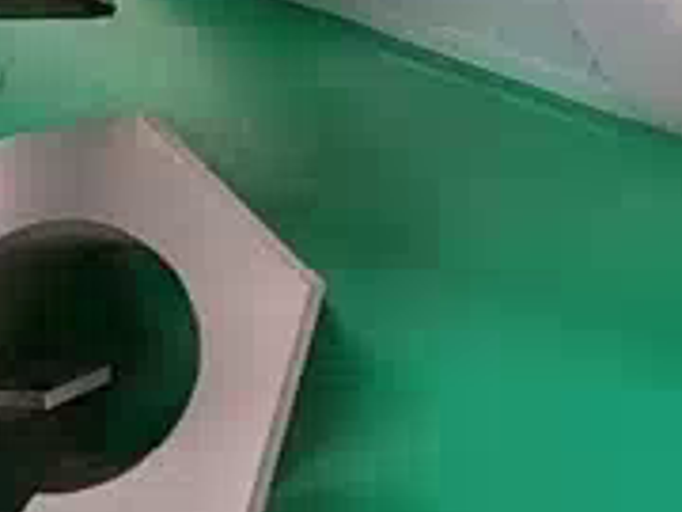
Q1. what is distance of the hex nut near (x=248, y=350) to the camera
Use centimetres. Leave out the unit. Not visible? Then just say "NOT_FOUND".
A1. 17.1

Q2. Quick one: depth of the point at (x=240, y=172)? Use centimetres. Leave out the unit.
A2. 21.7

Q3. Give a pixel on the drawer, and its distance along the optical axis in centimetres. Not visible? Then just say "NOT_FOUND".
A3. NOT_FOUND

